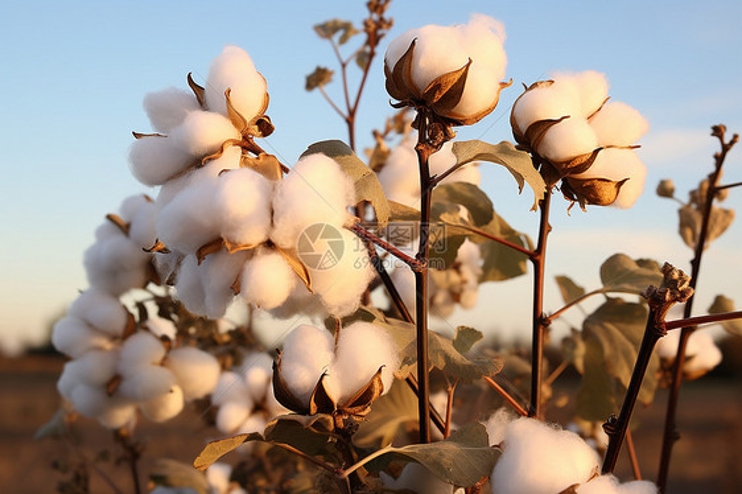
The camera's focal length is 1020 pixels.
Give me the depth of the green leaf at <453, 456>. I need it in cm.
54.3
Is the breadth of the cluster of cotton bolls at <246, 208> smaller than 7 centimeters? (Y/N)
N.
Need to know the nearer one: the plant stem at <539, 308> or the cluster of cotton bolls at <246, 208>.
cluster of cotton bolls
